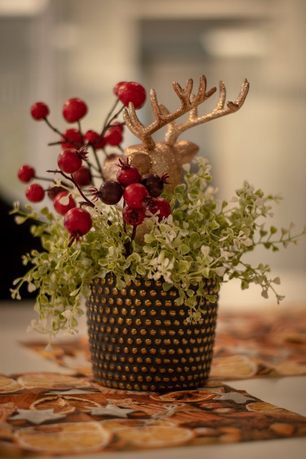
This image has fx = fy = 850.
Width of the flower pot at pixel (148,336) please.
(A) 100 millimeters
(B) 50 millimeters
(A)
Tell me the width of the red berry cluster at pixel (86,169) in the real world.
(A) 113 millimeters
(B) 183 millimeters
(A)
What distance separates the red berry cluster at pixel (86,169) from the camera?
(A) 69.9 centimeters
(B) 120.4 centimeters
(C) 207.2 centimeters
(A)
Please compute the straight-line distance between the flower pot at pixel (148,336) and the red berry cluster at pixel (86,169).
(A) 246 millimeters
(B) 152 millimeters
(B)
